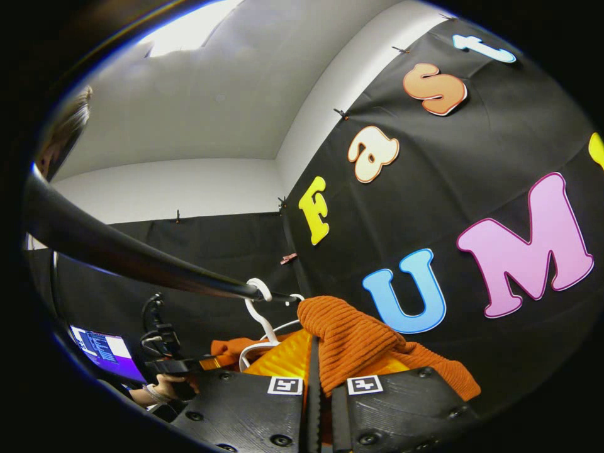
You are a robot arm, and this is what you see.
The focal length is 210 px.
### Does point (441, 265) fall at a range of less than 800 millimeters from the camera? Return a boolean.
True

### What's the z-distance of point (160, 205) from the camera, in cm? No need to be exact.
152 centimeters

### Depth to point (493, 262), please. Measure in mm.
294 millimeters

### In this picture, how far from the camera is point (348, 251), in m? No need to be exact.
0.77 meters

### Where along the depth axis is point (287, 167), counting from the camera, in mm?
2111 millimeters

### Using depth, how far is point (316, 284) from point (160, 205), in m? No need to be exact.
1.59 meters

